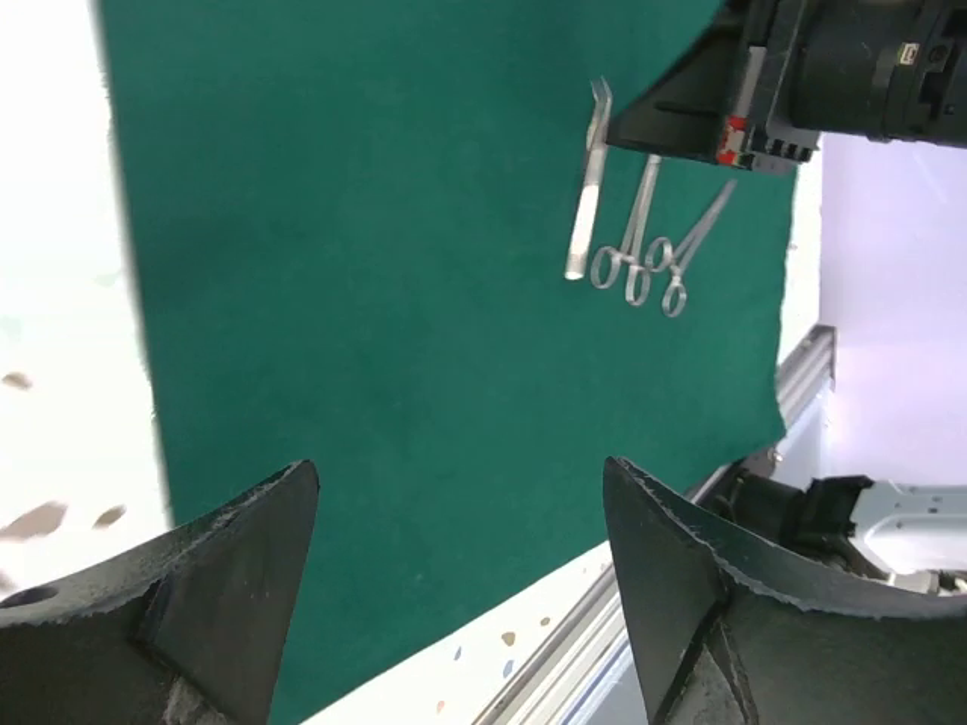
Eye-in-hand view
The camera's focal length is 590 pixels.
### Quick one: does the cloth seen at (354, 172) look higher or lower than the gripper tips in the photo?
Higher.

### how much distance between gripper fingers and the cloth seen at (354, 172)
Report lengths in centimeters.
Around 16.5 cm.

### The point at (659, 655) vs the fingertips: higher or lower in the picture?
Lower.

